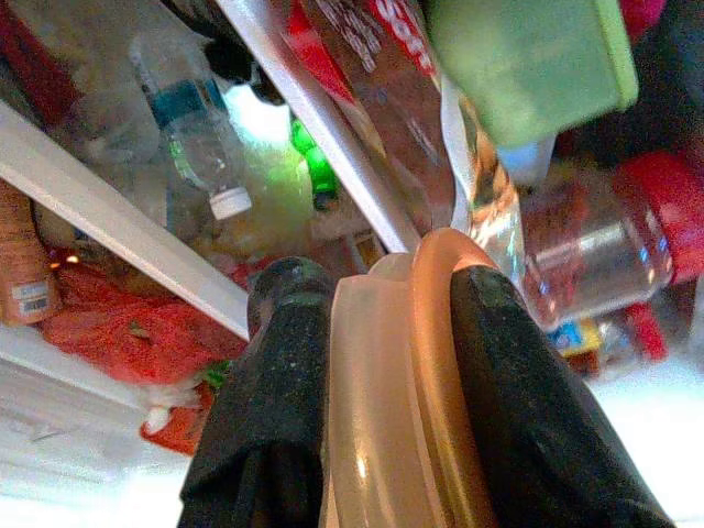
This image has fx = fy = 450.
<question>Please compute the straight-line distance between point [263, 140] and point [200, 138]. Answer in cm. A rough figure will do.</question>
<answer>Roughly 20 cm.</answer>
<question>Would you say point [166, 52] or point [475, 50] is farther from the camera?</question>
<answer>point [166, 52]</answer>
<question>How far is it from point [140, 160] over to point [475, 50] in cm? A rough figure will do.</question>
<answer>Estimated: 33 cm.</answer>
<question>Distance of point [140, 160] from the lens in cm? A rough figure will do.</question>
<answer>Roughly 45 cm.</answer>
<question>What distance separates point [263, 140] from the camera in cm? A rough figure will do.</question>
<answer>About 56 cm from the camera.</answer>
<question>what is distance of point [553, 110] to the camera
Answer in cm. A rough figure will do.</question>
<answer>Roughly 32 cm.</answer>
